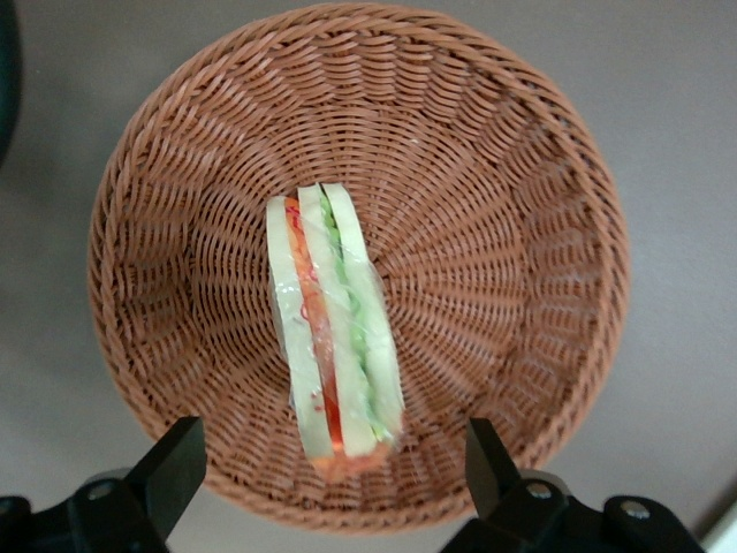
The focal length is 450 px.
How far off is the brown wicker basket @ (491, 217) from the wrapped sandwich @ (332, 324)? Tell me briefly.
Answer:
Around 12.6 cm, point to point.
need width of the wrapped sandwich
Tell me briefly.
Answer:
Approximately 5.1 cm.
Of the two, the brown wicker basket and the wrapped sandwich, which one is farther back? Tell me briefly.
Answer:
The brown wicker basket is further.
